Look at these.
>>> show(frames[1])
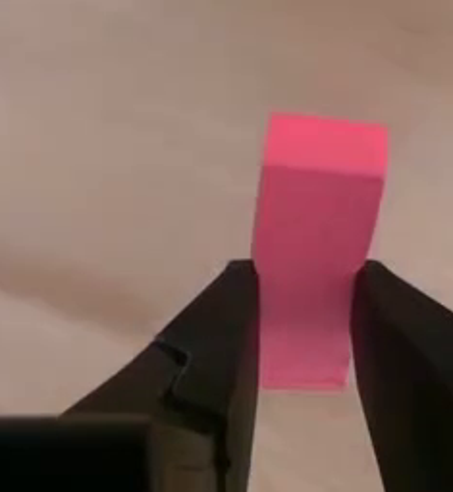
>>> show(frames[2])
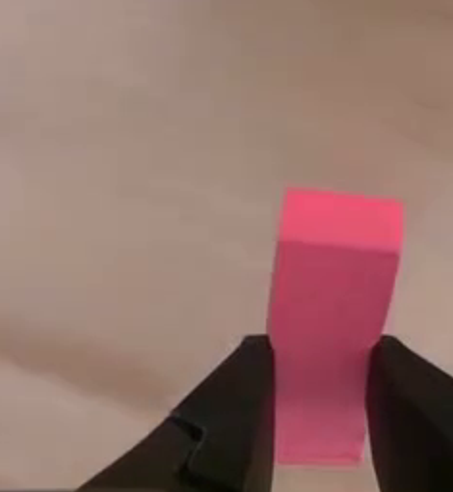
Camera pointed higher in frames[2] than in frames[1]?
yes
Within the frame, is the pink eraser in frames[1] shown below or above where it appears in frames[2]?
above
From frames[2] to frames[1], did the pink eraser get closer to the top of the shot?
yes
